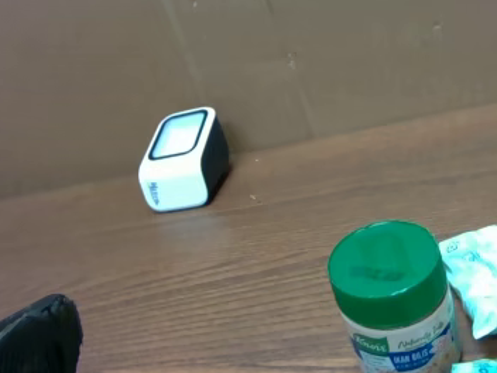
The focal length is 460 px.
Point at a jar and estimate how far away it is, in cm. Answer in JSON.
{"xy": [386, 266], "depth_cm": 25.6}
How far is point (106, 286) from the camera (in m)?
0.473
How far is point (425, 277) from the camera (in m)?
0.240
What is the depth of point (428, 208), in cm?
43.2
